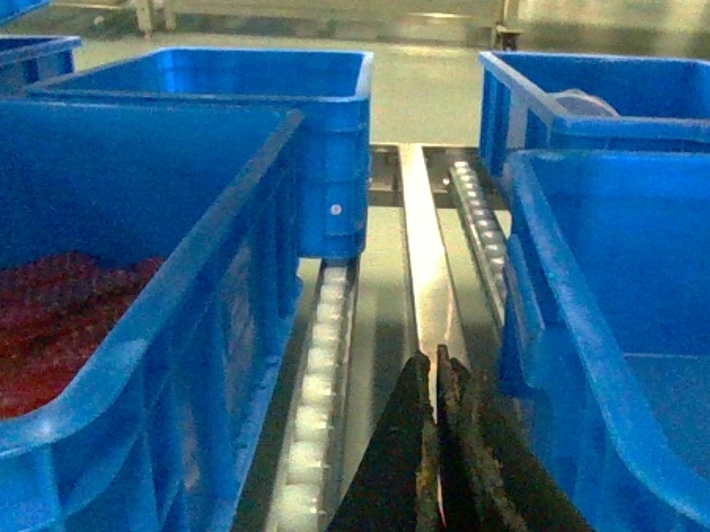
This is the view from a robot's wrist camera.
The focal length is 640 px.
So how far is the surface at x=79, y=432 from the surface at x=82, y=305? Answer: That's roughly 33.7 cm.
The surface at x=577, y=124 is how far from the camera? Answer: Around 51.7 cm.
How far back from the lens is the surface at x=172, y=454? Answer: About 24.0 cm.
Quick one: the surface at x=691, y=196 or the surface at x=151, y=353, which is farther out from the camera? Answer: Farther: the surface at x=691, y=196
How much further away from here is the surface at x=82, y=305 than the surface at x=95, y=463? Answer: Estimated 29.4 cm.
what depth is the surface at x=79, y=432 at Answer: About 16.2 cm from the camera.
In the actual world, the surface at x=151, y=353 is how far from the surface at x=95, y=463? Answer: roughly 4.3 cm
